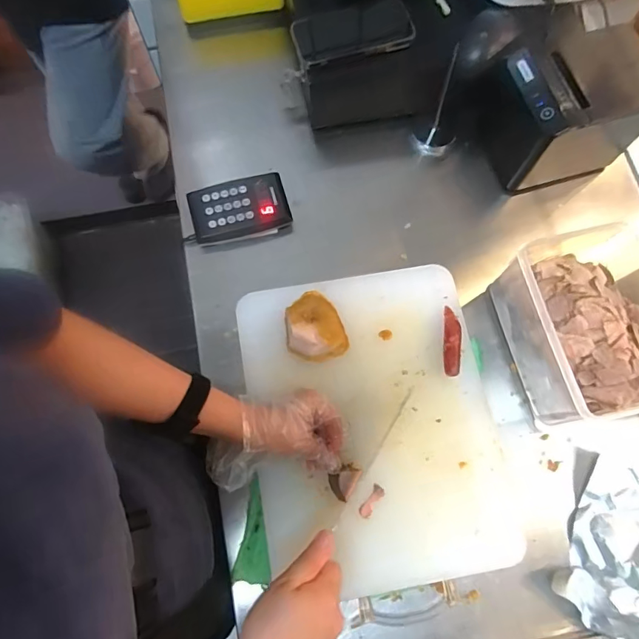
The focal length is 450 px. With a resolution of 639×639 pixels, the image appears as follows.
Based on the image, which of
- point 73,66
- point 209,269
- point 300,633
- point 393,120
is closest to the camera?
point 300,633

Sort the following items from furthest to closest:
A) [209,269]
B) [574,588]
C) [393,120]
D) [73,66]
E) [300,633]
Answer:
[73,66], [393,120], [209,269], [574,588], [300,633]

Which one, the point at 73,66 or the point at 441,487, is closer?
the point at 441,487

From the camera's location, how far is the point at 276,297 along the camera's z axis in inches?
22.13

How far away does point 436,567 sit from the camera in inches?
18.56

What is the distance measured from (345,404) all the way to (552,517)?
0.270 m

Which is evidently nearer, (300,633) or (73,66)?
(300,633)

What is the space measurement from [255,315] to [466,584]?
0.397m

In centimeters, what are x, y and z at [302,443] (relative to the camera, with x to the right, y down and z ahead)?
(-1.7, 12.5, 44.8)

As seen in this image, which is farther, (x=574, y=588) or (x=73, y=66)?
(x=73, y=66)

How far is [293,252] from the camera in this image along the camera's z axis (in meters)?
0.623

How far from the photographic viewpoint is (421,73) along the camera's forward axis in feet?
2.008

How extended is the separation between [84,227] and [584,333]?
5.174ft

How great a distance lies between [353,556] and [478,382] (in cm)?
24.5

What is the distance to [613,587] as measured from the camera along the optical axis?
18.22 inches

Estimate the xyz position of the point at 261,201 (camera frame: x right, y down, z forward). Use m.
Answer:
(-0.078, -0.157, 0.602)

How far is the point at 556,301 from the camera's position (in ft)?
1.632

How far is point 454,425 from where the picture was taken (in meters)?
0.520

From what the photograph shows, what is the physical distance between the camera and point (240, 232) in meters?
0.598

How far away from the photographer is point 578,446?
0.534 m

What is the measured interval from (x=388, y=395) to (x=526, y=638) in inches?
11.54

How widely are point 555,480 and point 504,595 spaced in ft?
0.466

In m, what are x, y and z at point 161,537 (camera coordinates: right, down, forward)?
(-0.128, 0.176, 0.357)
